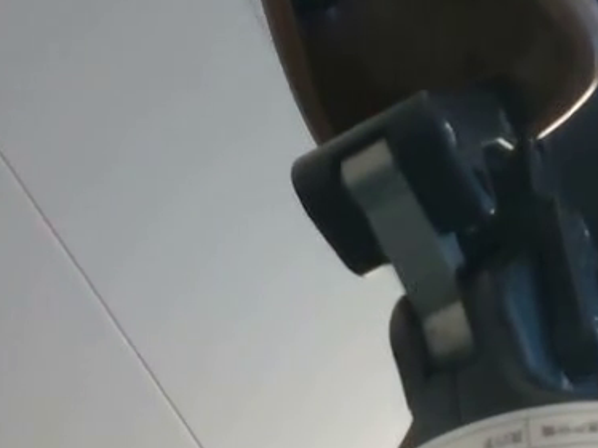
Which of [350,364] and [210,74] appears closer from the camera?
[210,74]

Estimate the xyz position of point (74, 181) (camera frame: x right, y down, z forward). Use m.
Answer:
(-0.289, -0.054, 1.288)

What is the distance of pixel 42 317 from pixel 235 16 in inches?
18.76

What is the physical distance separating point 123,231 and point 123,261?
0.041m

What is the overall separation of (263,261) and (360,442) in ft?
1.141

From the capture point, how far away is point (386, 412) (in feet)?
5.075

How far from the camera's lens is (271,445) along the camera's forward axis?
1461 mm

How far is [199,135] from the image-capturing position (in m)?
1.348

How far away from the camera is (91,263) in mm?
1312

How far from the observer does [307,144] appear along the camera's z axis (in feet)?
4.665

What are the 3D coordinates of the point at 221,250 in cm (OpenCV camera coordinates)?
(-11.0, 3.8, 138.6)

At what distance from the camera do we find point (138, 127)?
4.304 ft

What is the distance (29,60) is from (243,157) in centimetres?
30.7

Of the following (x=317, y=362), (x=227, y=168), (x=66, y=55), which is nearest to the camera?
(x=66, y=55)

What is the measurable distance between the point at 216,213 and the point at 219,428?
316 mm

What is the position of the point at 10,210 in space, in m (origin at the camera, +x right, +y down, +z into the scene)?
(-0.362, -0.016, 1.262)

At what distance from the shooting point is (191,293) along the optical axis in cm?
137.6

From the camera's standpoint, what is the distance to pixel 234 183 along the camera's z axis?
54.34 inches

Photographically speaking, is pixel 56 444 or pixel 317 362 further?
pixel 317 362

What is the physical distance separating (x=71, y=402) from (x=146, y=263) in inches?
8.28

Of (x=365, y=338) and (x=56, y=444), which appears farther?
(x=365, y=338)

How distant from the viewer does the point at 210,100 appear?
134.7 centimetres

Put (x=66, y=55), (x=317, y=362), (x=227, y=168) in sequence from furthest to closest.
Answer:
(x=317, y=362) > (x=227, y=168) > (x=66, y=55)
